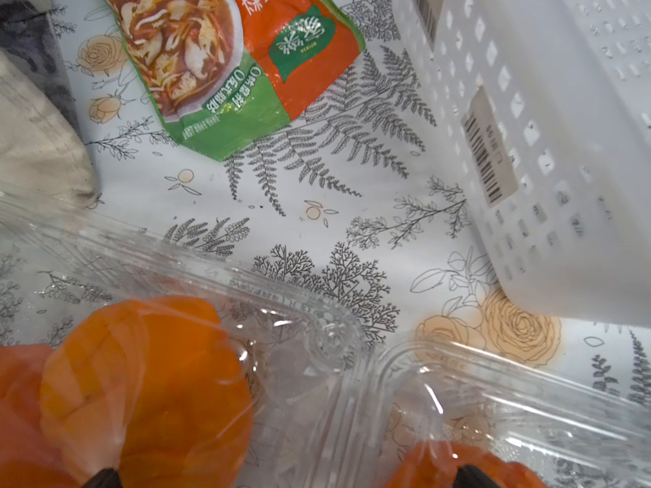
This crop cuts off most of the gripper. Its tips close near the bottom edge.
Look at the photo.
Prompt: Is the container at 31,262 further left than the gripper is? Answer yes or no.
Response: Yes.

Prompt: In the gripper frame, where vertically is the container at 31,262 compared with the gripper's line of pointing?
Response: Up: 2.0 cm.

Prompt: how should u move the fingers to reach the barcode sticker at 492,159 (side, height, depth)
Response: Right: 8.3 cm, up: 7.0 cm, forward: 8.0 cm.

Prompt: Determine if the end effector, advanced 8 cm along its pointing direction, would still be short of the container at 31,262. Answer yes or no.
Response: Yes.

